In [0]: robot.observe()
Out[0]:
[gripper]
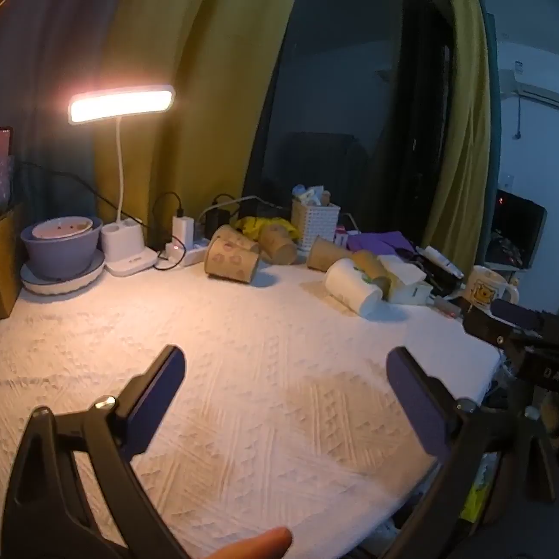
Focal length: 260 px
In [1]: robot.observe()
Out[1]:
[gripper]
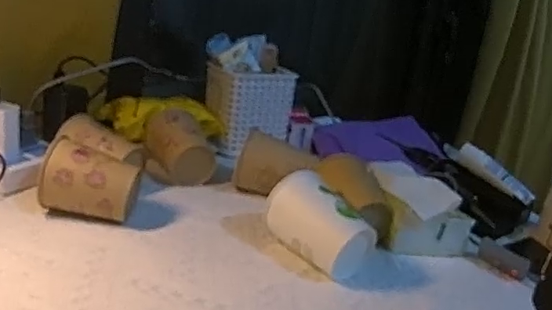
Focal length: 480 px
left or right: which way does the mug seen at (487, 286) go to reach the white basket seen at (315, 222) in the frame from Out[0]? left
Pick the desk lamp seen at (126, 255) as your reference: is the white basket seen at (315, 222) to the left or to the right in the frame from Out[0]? right
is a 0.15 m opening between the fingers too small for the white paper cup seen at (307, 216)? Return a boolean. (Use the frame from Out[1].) false
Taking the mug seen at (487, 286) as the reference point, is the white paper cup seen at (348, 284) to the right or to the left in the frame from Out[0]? left
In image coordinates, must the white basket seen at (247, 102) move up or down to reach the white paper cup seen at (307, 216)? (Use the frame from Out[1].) down
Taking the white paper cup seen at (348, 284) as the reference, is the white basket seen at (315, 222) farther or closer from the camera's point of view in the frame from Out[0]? farther
